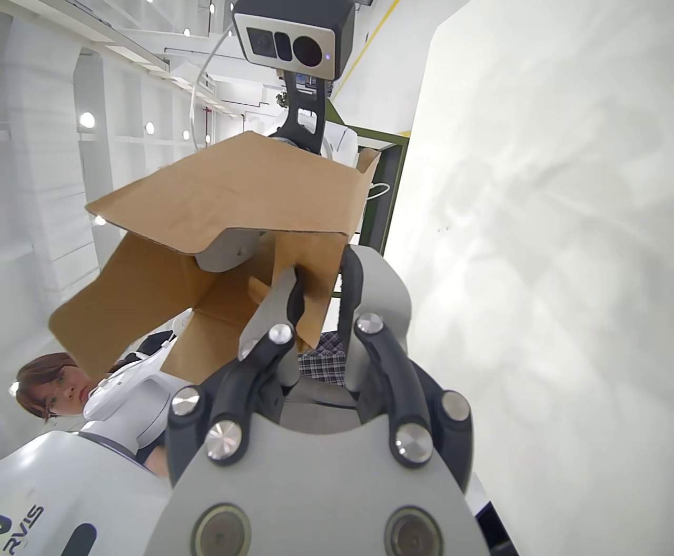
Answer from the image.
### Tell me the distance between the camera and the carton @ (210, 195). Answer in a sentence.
Relative to the camera, the carton @ (210, 195) sits at a depth of 9.5 cm.

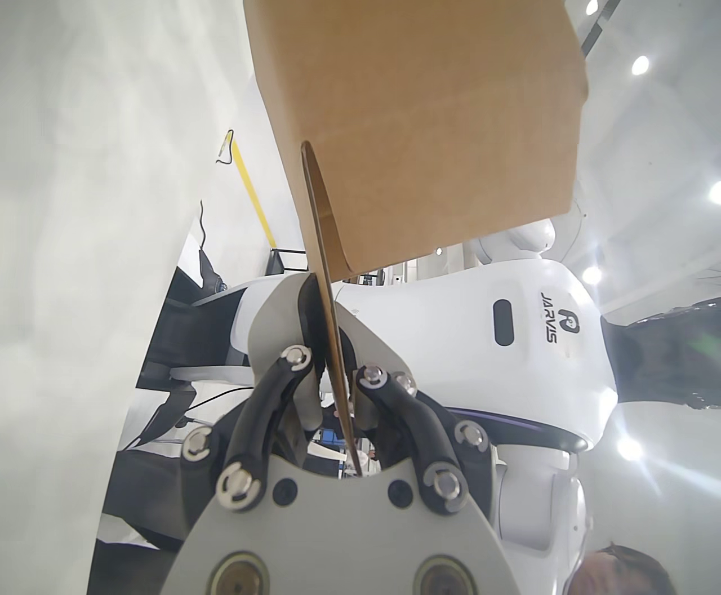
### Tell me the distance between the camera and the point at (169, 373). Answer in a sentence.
Relative to the camera, the point at (169, 373) sits at a depth of 75.3 cm.

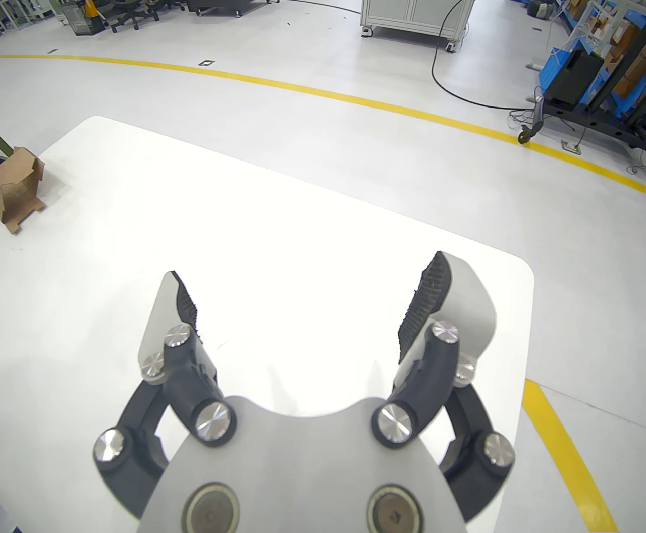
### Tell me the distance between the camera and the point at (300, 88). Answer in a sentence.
Relative to the camera, the point at (300, 88) sits at a depth of 186.4 cm.

